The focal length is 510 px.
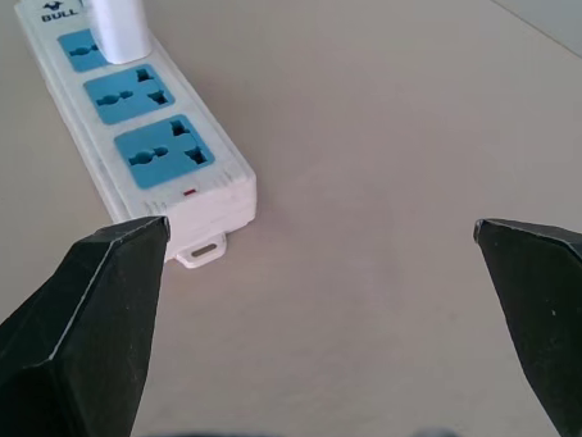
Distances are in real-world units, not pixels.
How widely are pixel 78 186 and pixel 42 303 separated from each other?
7.45 inches

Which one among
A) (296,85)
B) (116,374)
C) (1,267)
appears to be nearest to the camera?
(116,374)

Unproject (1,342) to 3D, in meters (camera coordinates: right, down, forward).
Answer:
(-0.035, 0.015, 0.061)

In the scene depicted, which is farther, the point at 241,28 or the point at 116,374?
the point at 241,28

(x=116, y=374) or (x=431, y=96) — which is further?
(x=431, y=96)

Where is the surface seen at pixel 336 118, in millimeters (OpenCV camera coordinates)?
(25, -54, 272)

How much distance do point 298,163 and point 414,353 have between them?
0.10 meters

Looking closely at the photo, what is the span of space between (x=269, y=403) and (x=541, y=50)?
289 millimetres

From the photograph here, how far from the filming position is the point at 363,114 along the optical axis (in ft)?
0.90

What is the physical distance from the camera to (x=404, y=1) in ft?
1.15

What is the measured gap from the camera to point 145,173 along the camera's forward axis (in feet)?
0.65

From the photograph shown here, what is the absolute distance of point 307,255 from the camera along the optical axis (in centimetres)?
22.5

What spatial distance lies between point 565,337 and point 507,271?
2.0 centimetres

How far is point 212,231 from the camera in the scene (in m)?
0.21

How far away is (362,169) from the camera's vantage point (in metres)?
0.25

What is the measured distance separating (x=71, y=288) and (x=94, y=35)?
21.2 cm

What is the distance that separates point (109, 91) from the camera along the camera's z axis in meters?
0.23

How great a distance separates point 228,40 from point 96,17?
0.10 meters

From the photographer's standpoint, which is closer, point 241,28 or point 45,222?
point 45,222

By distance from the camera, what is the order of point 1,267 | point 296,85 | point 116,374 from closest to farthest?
point 116,374
point 1,267
point 296,85

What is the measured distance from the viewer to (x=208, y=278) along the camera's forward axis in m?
0.22

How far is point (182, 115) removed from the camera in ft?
0.72

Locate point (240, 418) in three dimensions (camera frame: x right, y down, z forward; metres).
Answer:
(-0.018, 0.071, 0.185)
